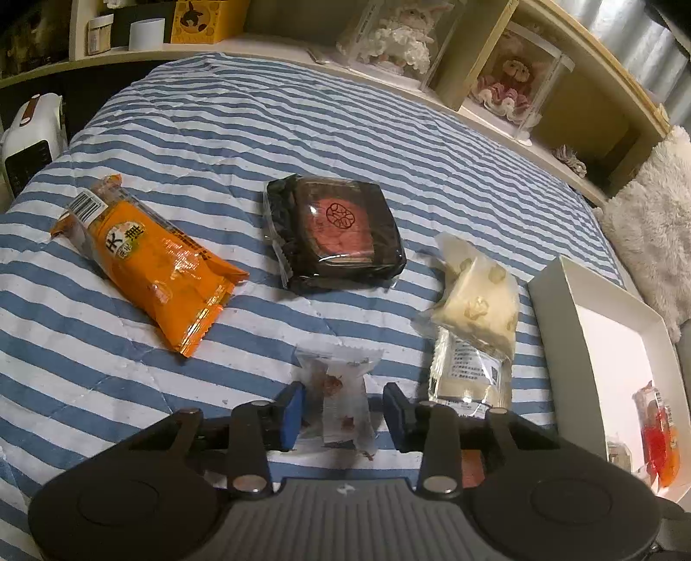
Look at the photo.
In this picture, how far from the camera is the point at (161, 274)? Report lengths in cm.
13.4
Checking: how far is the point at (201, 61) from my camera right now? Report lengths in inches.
12.2
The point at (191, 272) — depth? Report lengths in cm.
14.3
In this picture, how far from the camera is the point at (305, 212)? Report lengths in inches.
7.2
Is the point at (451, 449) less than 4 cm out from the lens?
no
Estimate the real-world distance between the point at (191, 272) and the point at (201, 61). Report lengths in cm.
39.0
